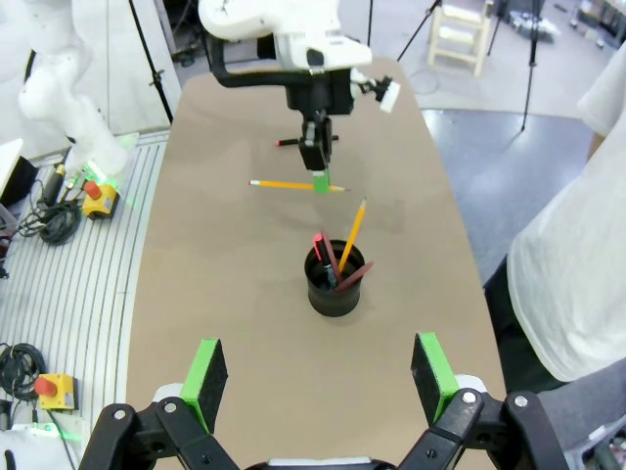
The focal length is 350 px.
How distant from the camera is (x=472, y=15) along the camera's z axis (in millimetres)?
2152

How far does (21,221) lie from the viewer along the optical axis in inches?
31.92

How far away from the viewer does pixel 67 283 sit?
738 millimetres

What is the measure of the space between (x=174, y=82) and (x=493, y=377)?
2236mm

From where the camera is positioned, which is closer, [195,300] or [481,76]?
[195,300]

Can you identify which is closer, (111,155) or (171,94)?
(111,155)

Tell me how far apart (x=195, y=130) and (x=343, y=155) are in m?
0.358

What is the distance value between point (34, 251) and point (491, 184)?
2113 millimetres

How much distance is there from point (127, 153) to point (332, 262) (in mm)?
771

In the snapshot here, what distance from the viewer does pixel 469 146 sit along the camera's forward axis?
78.31 inches

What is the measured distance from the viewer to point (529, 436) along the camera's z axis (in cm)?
7.3

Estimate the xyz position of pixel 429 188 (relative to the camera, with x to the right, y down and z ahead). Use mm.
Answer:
(223, -112, 662)

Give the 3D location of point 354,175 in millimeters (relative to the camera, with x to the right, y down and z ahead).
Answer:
(77, -138, 686)

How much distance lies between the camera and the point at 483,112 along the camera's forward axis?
215.7 centimetres

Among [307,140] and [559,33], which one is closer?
[307,140]

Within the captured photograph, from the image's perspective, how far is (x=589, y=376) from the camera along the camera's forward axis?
120.4 centimetres

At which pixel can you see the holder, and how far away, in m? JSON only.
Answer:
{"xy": [335, 284], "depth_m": 0.516}

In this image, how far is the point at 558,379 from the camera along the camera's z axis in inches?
22.85
